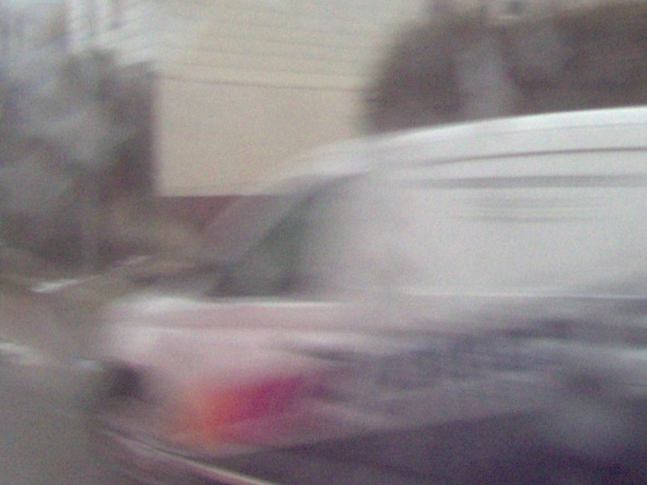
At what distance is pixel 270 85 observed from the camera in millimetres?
16464

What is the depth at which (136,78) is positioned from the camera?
1609cm

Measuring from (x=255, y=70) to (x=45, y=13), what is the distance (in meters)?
18.9

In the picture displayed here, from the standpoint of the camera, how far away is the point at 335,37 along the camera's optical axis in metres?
17.0

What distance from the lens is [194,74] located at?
1579cm

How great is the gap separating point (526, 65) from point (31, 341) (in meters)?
6.65

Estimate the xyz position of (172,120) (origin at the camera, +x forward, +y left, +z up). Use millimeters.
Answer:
(15538, 2558, 2075)

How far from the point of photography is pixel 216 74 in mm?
16007

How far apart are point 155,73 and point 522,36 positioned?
9.46 meters

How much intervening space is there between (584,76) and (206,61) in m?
10.2

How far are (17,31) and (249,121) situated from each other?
68.4ft

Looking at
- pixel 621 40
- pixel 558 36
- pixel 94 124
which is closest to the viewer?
pixel 621 40

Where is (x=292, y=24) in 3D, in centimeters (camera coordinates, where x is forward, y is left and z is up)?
(1659, 56, 403)

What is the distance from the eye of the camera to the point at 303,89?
16.8 metres

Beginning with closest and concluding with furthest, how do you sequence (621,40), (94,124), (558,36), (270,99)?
(621,40) < (558,36) < (94,124) < (270,99)

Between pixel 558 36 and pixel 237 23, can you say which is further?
pixel 237 23

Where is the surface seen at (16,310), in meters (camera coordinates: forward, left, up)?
(13.34, 4.34, -0.94)

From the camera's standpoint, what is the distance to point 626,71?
6412 millimetres

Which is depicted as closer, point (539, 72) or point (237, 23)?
point (539, 72)

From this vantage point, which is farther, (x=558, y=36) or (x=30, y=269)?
(x=30, y=269)

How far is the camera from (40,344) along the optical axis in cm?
1042

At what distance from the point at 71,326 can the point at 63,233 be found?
3.72 m

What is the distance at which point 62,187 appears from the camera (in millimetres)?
14565
